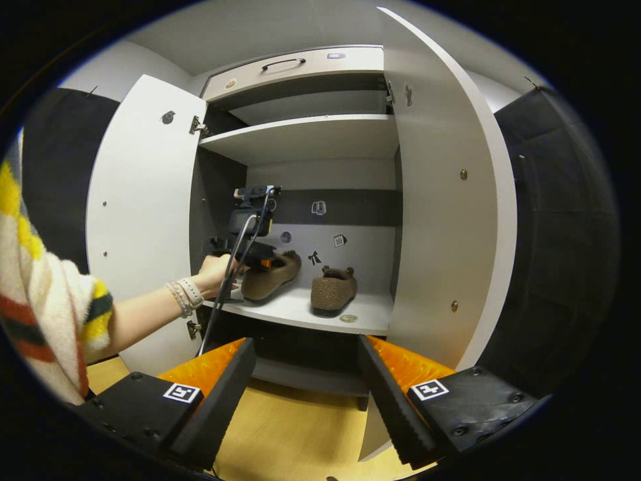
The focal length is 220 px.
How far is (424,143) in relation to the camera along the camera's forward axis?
0.195 m

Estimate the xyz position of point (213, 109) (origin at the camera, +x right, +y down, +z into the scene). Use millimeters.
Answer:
(-304, -444, 458)

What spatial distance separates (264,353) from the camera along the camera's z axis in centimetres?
47.9

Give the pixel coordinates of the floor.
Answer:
[288,427]

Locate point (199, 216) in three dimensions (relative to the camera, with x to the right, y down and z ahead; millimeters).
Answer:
(-310, -72, 483)

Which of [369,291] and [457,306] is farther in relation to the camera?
[369,291]

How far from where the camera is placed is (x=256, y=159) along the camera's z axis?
0.633 m

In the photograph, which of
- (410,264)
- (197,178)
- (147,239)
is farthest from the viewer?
(197,178)

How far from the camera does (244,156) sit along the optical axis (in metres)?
0.589

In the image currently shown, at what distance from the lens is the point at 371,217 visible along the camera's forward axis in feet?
2.068

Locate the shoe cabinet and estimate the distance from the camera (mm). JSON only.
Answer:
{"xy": [302, 141], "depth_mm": 492}

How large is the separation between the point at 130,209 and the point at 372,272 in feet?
2.135

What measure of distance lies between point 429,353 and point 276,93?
26.73 inches

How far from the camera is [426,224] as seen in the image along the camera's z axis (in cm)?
21.5

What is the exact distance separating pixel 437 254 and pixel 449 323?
7.6 cm

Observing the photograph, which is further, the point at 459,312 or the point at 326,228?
the point at 326,228

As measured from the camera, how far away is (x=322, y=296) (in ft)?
1.383

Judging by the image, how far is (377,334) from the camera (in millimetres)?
346

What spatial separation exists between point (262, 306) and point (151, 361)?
0.309 meters
